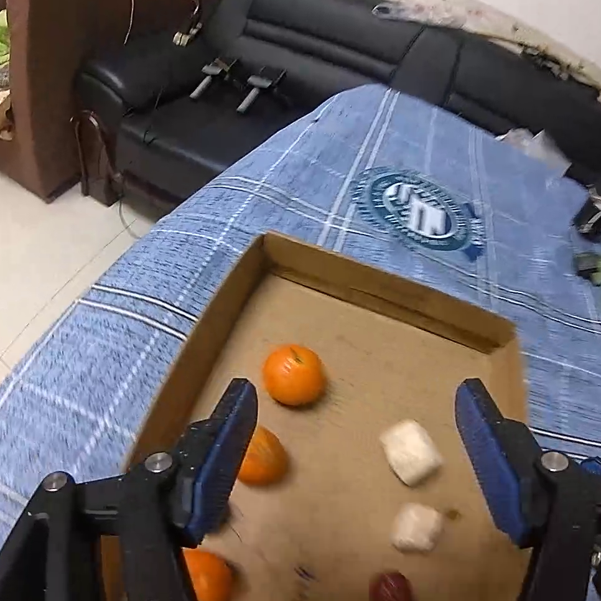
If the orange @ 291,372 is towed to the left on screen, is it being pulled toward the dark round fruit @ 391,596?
no
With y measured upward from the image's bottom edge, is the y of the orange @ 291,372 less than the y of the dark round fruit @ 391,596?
no
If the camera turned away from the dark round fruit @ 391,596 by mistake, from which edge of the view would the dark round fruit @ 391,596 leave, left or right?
right
